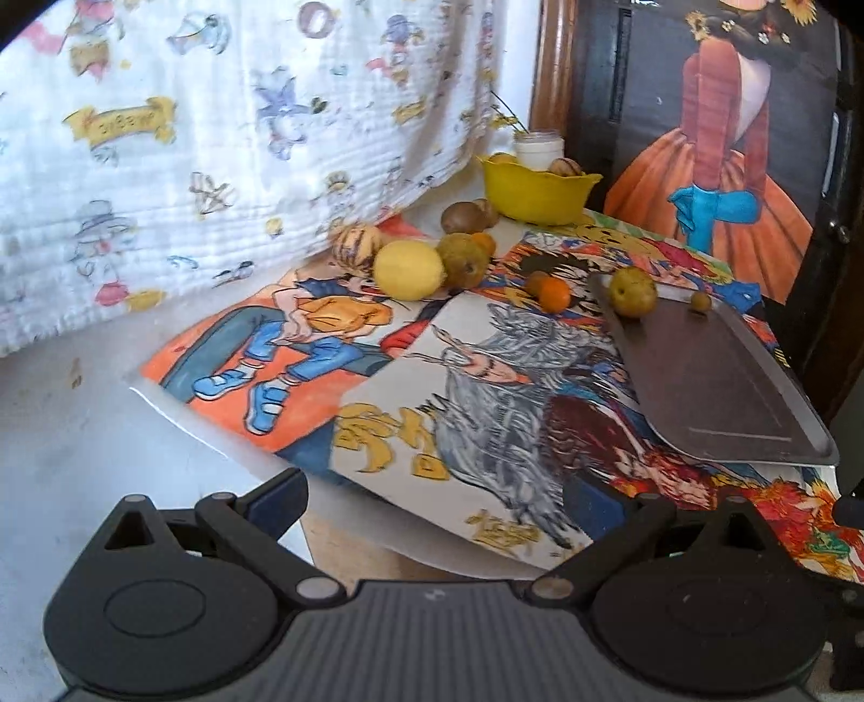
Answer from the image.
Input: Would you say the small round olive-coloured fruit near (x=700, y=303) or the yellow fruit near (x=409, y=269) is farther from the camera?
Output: small round olive-coloured fruit
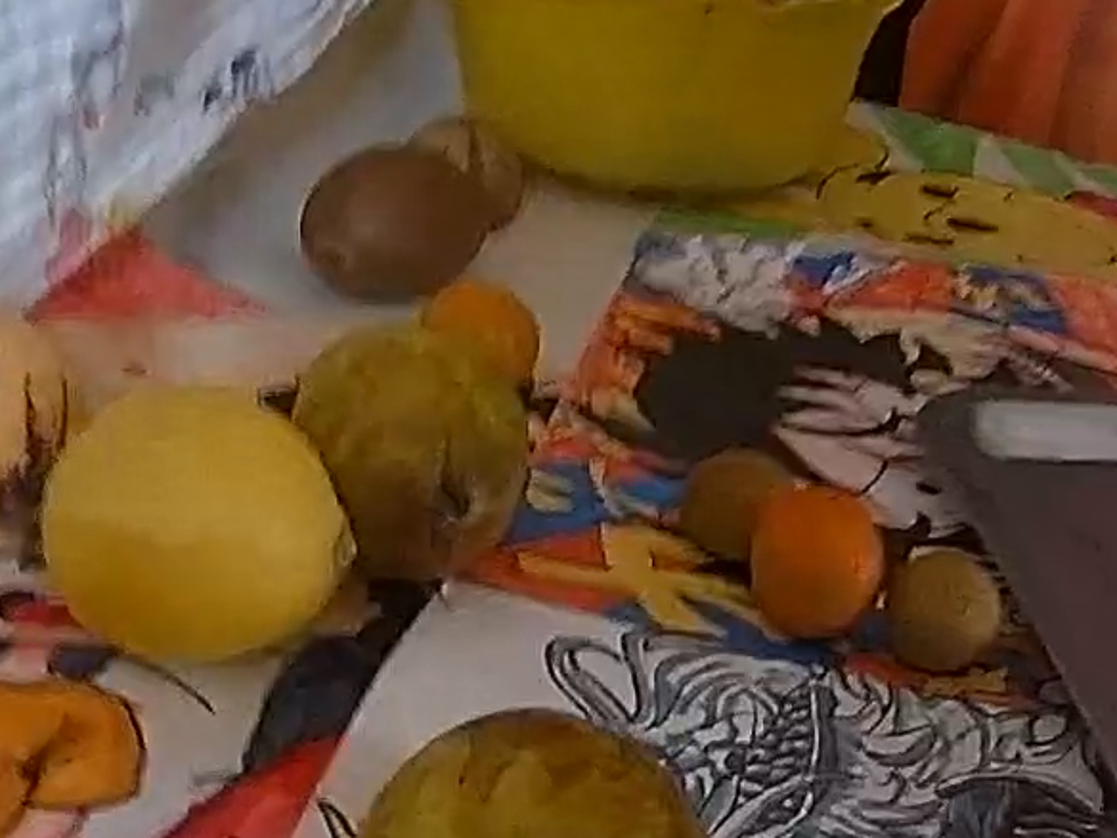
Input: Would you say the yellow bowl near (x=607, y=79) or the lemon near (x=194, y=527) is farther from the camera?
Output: yellow bowl
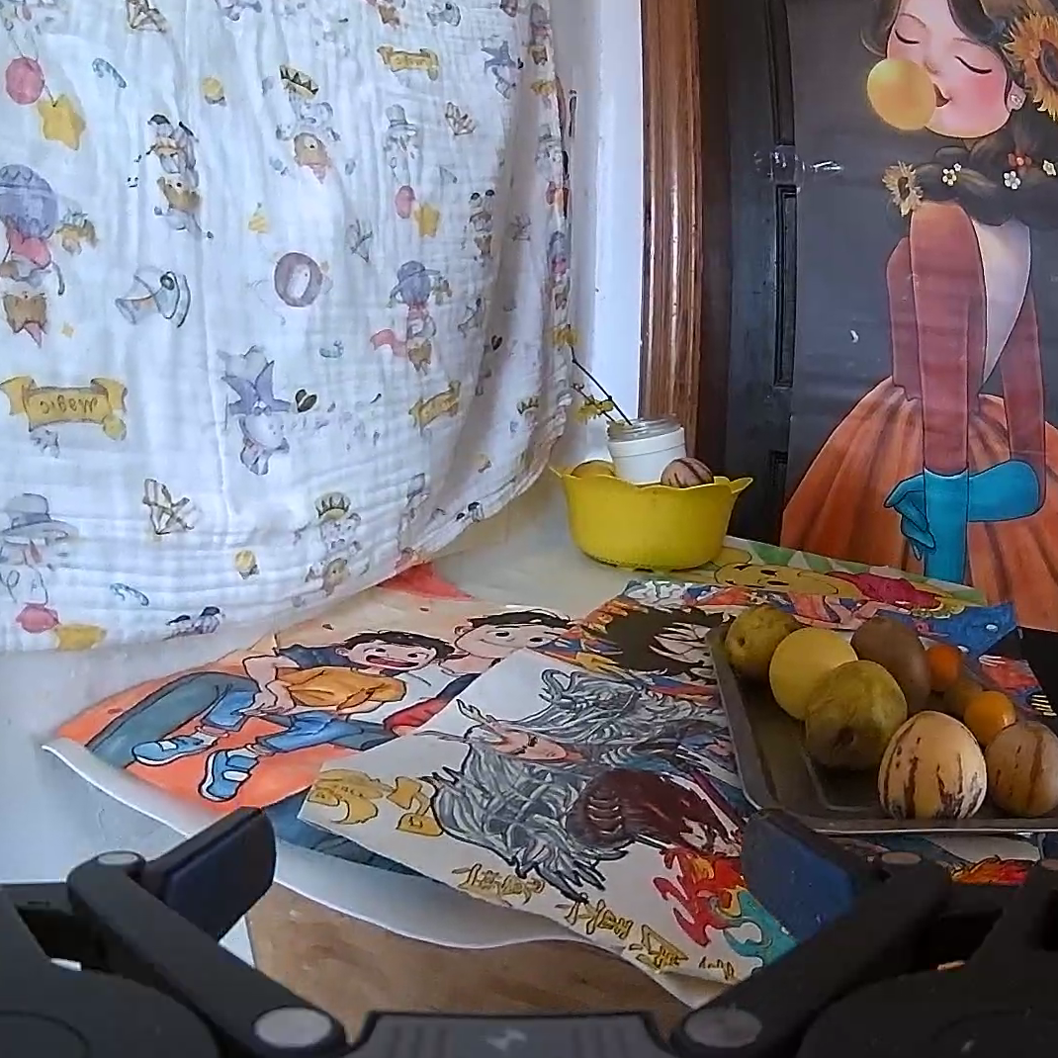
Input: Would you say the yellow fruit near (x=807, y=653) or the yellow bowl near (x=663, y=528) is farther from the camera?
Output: yellow bowl
